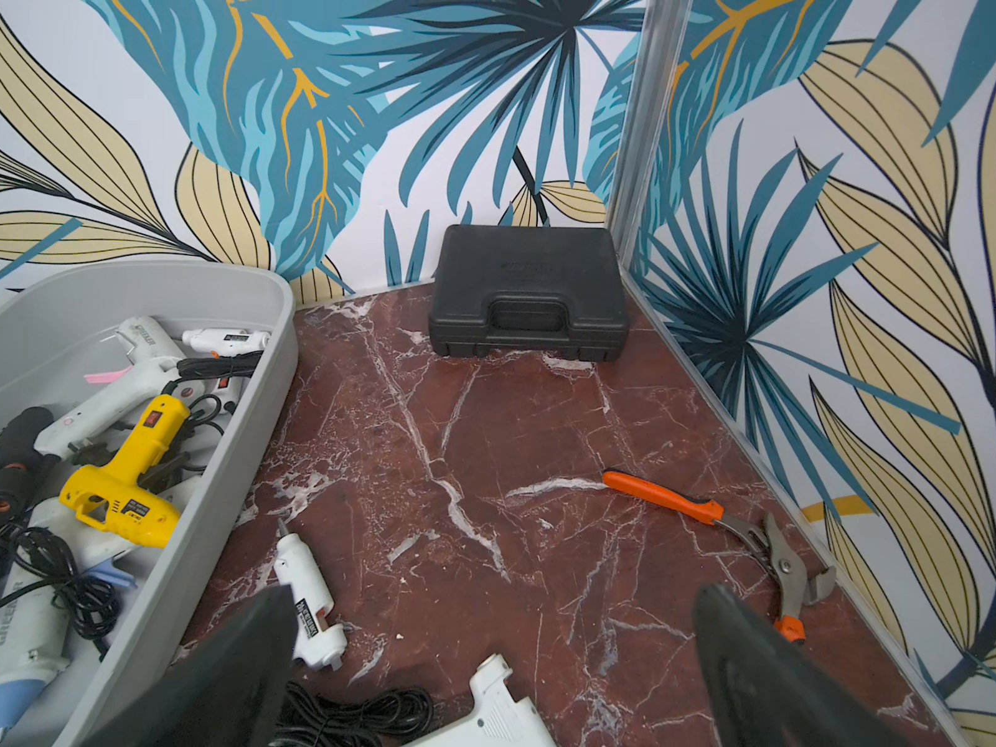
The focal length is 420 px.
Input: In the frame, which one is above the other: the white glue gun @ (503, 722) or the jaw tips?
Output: The jaw tips
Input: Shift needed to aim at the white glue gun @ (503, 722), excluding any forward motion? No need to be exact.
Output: 1 cm right and 25 cm down
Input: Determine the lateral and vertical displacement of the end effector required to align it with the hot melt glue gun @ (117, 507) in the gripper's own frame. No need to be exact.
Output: 32 cm left and 17 cm down
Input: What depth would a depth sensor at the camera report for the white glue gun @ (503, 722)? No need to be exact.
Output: About 29 cm
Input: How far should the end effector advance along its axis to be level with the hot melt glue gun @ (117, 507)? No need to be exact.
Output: About 20 cm
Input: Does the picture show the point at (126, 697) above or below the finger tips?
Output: Below
